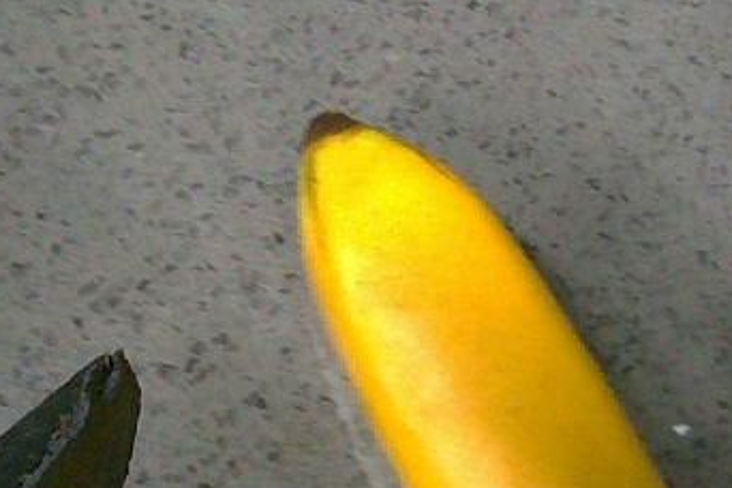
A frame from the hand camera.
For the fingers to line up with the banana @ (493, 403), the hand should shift 0.6 cm right.
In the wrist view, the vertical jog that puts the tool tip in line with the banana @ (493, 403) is 1.4 cm down.
